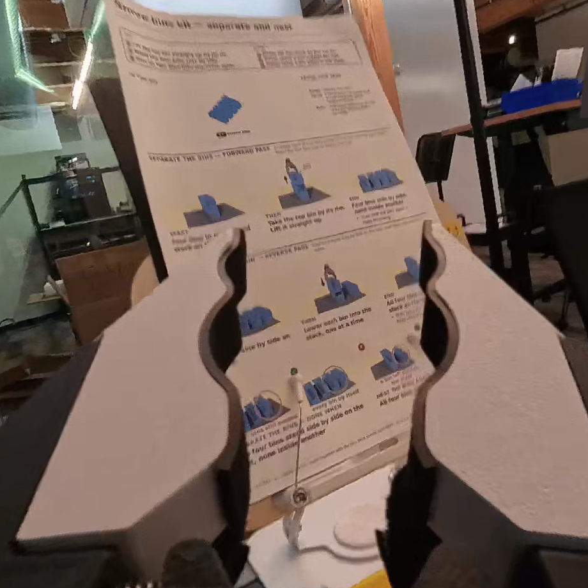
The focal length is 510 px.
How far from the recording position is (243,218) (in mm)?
459

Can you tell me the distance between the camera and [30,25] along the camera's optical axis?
15.784 ft

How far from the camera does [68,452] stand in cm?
7.7

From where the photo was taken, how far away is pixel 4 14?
4209 millimetres

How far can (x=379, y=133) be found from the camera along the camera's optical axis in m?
0.534

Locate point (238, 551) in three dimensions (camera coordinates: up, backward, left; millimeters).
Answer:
(-266, -556, 53)

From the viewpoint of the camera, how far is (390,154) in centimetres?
53.0

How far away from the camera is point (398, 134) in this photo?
0.542 m

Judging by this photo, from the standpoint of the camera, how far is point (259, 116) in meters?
0.491

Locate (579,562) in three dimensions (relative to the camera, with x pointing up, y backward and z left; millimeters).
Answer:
(-31, -58, -34)

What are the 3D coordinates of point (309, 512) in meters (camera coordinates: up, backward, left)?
(-0.245, -0.594, -0.023)

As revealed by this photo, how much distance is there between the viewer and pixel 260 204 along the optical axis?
468 mm
